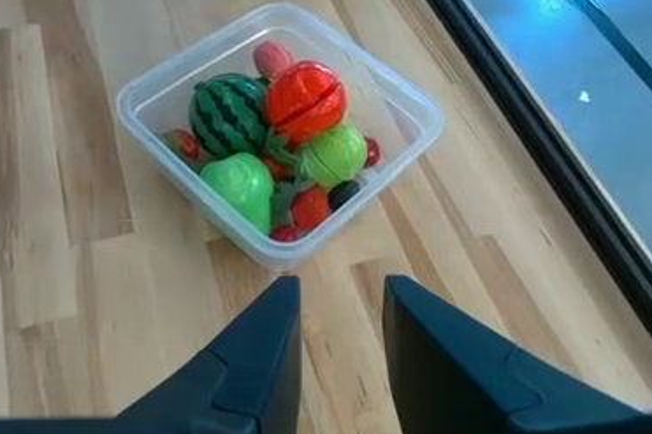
**Question:** If a printer prints this photo starting from its bottom edge, which of the produce located at (236, 174) or the striped watermelon located at (227, 104) gets printed first?
[1] the produce
[2] the striped watermelon
**Answer:** 1

**Question:** When a scanner sweeps this picture from top to bottom, does it reach the produce located at (236, 174) earlier than the red tomato located at (306, 101)?
[1] no
[2] yes
**Answer:** 1

**Question:** Should the camera swing left or right to carry the striped watermelon located at (227, 104) away from the centre of the view?
[1] left
[2] right
**Answer:** 2

